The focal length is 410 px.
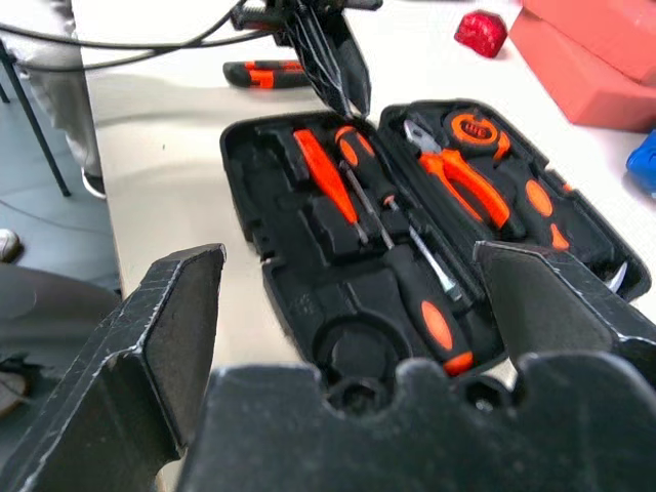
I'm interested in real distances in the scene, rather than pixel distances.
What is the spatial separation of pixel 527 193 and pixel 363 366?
0.212 m

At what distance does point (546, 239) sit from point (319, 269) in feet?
0.574

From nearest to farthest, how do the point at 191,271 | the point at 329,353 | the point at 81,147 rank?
the point at 191,271 → the point at 329,353 → the point at 81,147

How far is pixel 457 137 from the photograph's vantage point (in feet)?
1.199

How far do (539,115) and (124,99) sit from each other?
17.41 inches

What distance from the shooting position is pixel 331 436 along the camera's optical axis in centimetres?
4.1

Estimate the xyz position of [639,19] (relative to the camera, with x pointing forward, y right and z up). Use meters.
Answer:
(0.450, 0.344, 0.245)

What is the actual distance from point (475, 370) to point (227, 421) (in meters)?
0.215

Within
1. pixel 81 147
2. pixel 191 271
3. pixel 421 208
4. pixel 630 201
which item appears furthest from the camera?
pixel 81 147

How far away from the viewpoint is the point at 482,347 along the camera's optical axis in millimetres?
248

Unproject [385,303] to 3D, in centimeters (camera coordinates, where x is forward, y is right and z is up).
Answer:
(24.8, 3.6, -3.8)

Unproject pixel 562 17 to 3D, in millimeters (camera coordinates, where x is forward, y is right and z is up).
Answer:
(514, 298, 284)

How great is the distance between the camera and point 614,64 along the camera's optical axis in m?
0.476

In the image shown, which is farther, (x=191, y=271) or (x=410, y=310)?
(x=410, y=310)

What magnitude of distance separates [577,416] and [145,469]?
0.059m

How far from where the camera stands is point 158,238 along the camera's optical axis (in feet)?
0.884

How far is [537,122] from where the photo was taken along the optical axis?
0.461 m

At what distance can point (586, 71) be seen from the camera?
466 millimetres

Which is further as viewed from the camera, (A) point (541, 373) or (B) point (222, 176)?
(B) point (222, 176)

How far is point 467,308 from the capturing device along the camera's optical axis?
26.5 centimetres

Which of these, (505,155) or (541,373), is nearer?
(541,373)

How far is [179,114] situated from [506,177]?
11.30 inches

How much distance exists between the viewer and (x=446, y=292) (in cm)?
27.2
